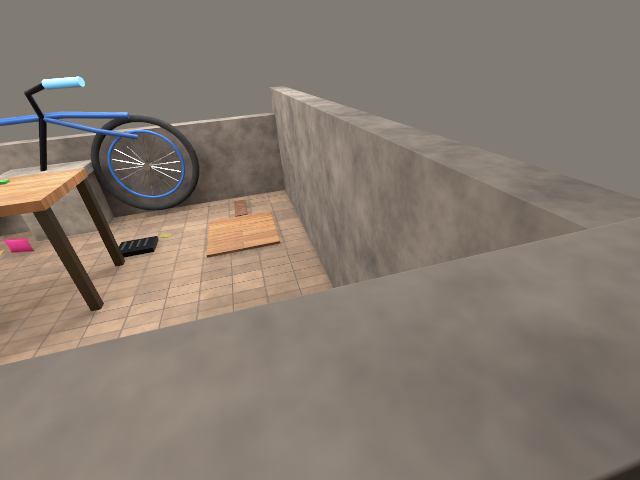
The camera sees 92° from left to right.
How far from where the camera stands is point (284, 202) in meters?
3.381

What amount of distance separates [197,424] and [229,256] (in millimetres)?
2475

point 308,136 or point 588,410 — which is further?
point 308,136

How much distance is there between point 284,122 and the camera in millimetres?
2764

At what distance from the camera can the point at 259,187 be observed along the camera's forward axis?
361.8cm

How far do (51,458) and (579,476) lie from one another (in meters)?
0.181

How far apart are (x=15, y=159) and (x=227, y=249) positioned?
2261 millimetres

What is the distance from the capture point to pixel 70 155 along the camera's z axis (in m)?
2.980

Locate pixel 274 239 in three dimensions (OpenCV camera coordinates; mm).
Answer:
(-386, -4, 2626)

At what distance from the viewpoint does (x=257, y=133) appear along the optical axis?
3.331 metres

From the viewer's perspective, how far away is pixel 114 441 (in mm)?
117

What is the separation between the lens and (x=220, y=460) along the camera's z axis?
10.9 cm

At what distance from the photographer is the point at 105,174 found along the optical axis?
313.5 centimetres

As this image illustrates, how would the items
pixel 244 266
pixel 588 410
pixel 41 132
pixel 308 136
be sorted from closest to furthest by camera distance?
pixel 588 410 → pixel 308 136 → pixel 244 266 → pixel 41 132

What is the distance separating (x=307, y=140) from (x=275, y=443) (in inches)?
78.99

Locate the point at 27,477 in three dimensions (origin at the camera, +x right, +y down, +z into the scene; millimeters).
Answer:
(-103, 83, 109)

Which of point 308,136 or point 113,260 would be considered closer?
point 308,136

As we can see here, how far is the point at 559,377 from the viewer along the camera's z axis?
0.127 m

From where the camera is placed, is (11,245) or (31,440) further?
(11,245)

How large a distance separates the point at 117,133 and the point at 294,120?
1793 millimetres

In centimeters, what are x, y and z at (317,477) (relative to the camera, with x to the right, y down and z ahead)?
(-0.1, 7.9, 10.2)

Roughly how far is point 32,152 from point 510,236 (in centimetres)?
390.8

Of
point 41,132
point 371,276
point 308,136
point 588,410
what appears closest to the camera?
point 588,410
